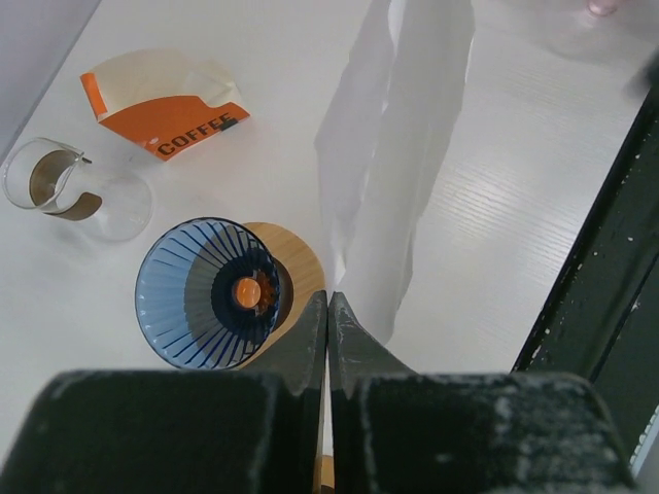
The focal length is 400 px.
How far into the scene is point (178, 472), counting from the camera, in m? About 0.029 metres.
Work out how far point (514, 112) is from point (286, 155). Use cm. About 26.8 centimetres.
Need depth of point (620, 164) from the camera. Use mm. About 430 millimetres.
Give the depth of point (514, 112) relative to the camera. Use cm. About 45.4 centimetres.
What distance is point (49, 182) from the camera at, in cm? About 41.1 centimetres.
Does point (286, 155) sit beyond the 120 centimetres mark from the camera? No.
